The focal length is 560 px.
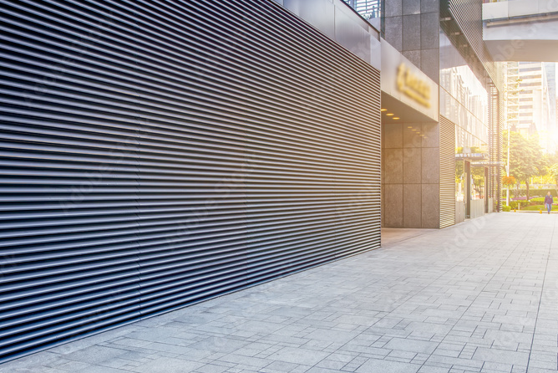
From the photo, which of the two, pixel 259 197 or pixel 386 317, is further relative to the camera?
pixel 259 197

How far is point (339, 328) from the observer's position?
635 cm

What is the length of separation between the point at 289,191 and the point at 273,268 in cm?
157

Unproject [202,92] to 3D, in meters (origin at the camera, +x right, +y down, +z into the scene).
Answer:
(-1.09, -1.34, 8.10)

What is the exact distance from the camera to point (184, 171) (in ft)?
25.2

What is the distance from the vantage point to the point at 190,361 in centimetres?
512

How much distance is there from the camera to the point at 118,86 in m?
6.55

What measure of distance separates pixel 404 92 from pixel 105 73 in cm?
1280

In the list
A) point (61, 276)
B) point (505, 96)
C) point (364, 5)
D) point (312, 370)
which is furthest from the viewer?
point (505, 96)

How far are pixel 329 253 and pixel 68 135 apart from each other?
24.4 ft

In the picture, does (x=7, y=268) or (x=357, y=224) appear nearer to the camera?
(x=7, y=268)

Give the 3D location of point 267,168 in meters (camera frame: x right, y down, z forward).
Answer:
(-0.19, -0.31, 9.87)

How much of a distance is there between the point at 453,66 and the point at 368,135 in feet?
38.9

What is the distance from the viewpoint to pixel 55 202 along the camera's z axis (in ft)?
18.8

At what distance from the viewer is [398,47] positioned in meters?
22.3

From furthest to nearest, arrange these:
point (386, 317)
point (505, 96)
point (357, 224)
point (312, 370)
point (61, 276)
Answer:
point (505, 96), point (357, 224), point (386, 317), point (61, 276), point (312, 370)

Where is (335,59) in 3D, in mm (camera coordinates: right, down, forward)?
(1282, -2865, 12788)

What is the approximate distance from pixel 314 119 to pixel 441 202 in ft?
39.9

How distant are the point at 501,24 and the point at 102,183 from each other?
96.6ft

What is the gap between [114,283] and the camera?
6407mm

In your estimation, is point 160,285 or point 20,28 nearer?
point 20,28

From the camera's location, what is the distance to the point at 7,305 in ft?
16.8

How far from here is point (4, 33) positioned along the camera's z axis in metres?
5.25
